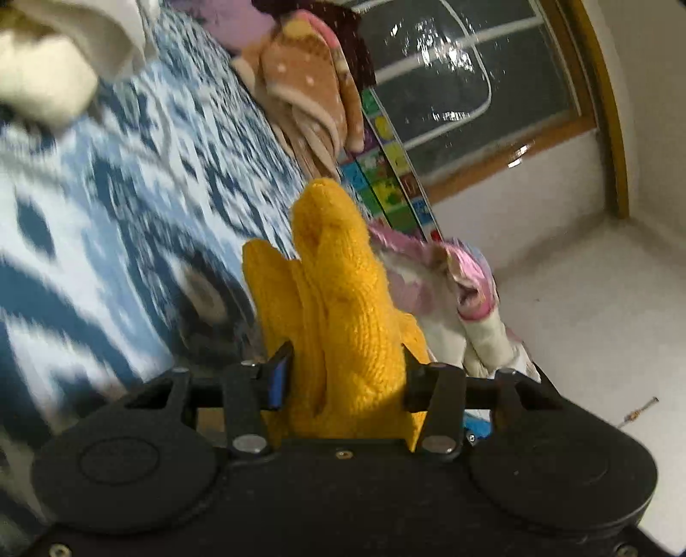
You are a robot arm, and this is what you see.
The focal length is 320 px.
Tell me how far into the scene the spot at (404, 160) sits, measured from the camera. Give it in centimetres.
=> 156.7 cm
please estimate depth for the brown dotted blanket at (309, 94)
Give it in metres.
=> 0.776 m
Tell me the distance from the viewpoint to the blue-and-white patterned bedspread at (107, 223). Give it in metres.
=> 0.175 m
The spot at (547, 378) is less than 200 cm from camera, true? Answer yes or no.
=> yes
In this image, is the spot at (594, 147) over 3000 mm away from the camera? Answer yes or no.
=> no
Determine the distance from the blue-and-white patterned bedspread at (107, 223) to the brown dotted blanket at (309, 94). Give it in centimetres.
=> 75.9 cm
